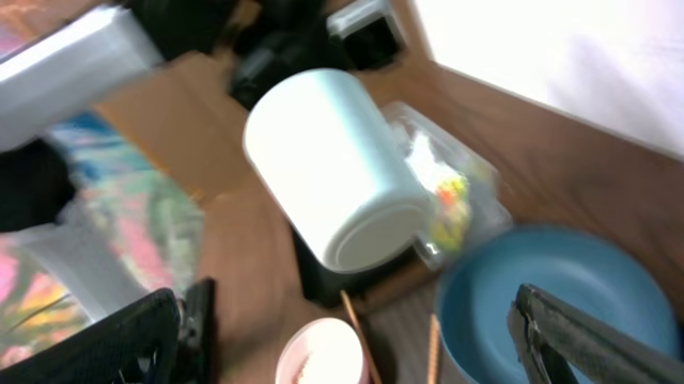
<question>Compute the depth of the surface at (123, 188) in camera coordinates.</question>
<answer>100.7 cm</answer>
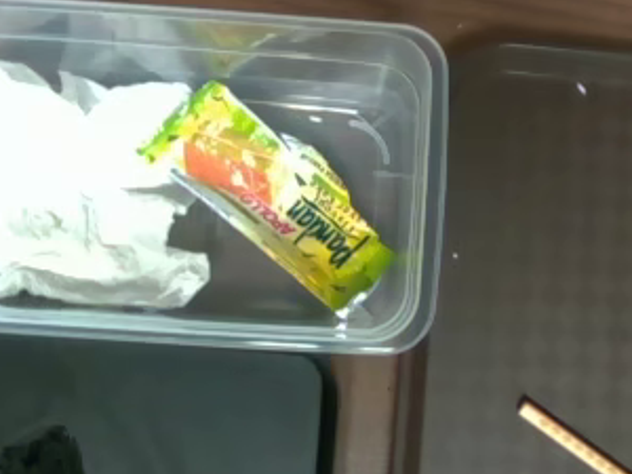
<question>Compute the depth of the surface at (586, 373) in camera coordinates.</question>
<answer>35.4 cm</answer>
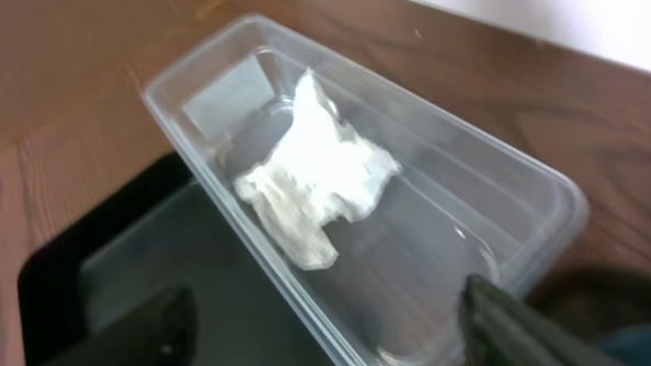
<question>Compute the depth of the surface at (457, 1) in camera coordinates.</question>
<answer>41.2 cm</answer>
